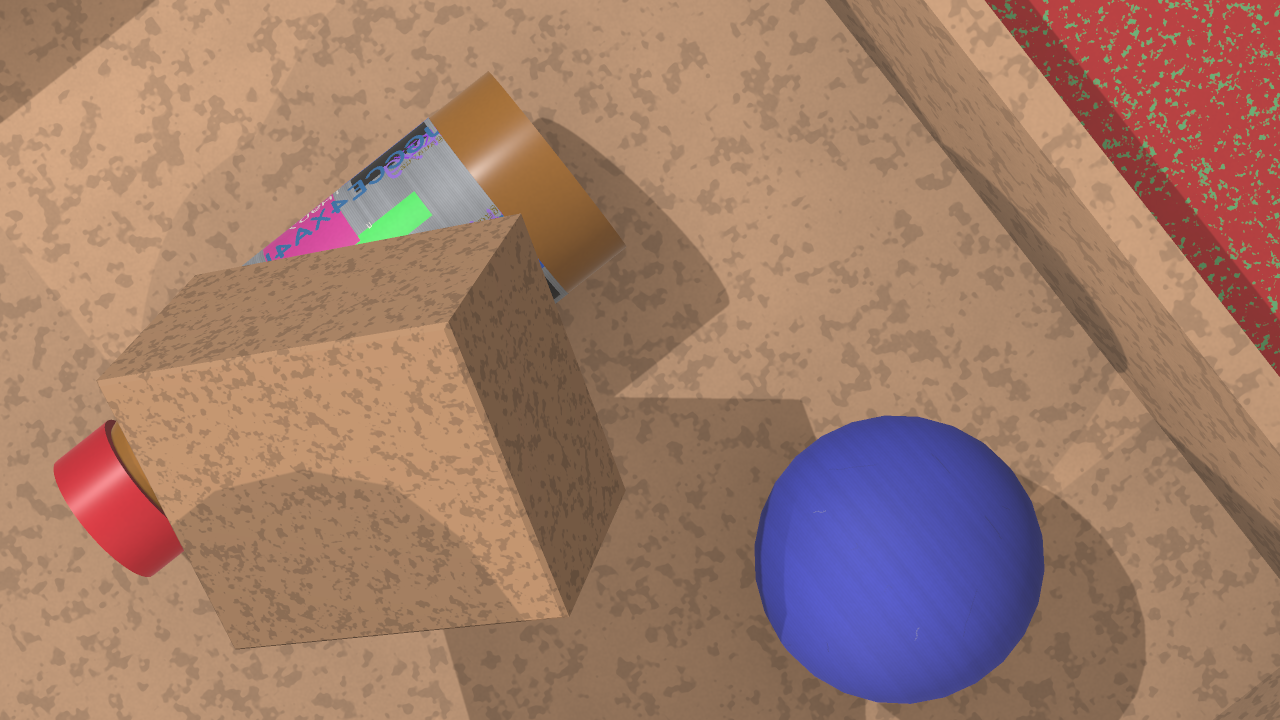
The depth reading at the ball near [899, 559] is 336 mm.
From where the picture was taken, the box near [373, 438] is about 296 mm away.
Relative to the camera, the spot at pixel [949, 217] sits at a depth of 390 mm.
